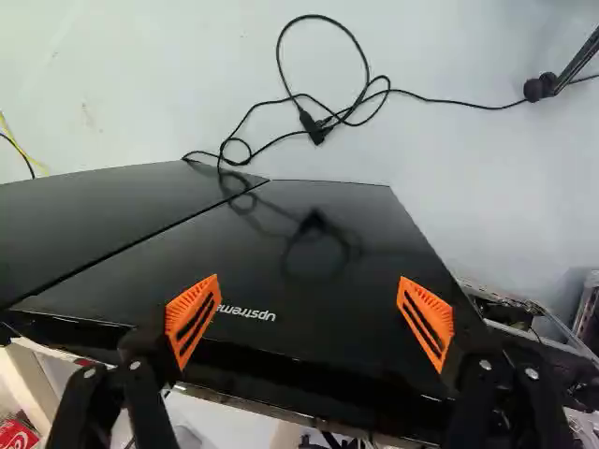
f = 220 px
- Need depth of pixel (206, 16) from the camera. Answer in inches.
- About 29.8 inches.
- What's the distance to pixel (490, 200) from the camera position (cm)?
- About 80.5 centimeters.
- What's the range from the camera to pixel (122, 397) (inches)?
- About 4.1 inches.
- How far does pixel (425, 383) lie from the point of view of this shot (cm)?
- About 15.5 centimeters.
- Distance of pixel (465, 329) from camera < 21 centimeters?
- Yes.
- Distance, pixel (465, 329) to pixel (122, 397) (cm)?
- About 17.9 centimeters.
